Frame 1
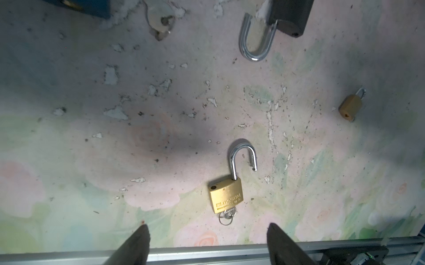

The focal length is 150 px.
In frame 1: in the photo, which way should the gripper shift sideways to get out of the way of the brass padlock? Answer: left
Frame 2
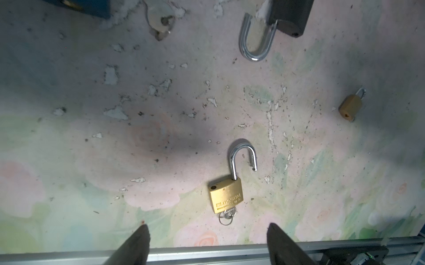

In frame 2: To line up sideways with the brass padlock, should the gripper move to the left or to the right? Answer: right
